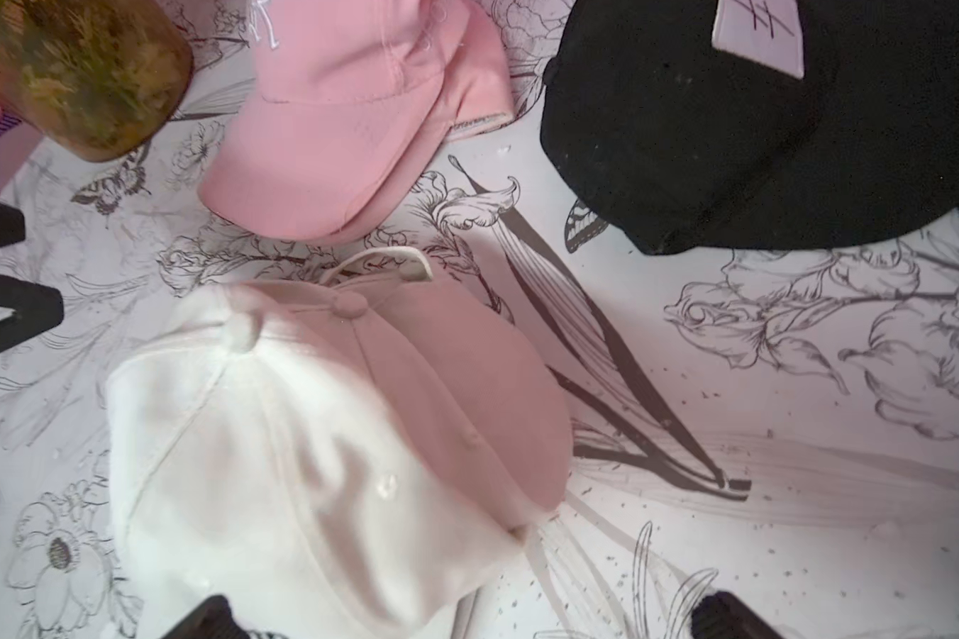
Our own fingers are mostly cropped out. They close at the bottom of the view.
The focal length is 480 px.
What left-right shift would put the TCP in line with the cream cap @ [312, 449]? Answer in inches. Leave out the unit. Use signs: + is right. -1.9
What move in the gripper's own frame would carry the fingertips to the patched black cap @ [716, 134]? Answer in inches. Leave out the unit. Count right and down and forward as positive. [4.4, -2.9, 6.7]
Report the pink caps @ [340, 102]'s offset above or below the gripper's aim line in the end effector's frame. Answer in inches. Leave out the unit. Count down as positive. -3.3
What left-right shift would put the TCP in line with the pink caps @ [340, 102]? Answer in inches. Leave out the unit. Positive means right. -3.0
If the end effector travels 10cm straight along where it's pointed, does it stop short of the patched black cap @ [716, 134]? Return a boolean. true
